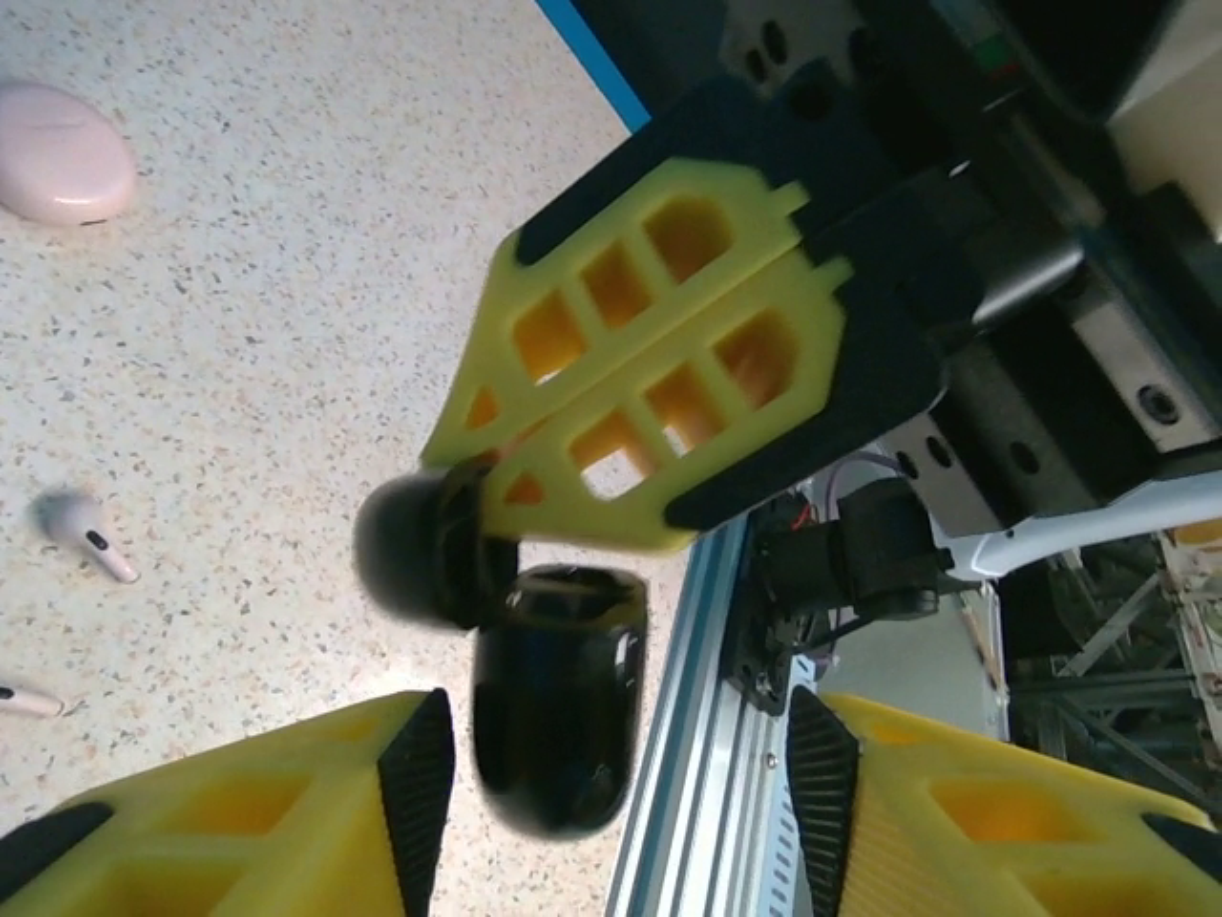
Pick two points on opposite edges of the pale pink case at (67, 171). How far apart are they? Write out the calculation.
Actual size: about 4.6 cm
Endpoints: (67, 94), (67, 224)
Apparent size = 224 - 94 = 130 px
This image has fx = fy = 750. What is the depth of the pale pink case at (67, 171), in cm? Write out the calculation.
Depth = focal length * actual size / apparent size = 750 * 4.6 / 130 = 26.5 cm
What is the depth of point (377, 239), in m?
0.373
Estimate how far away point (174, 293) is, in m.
0.289
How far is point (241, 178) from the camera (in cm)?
32.4
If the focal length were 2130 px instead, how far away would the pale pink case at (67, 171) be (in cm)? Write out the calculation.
Depth = focal length * actual size / apparent size = 2130 * 4.6 / 130 = 75.4 cm
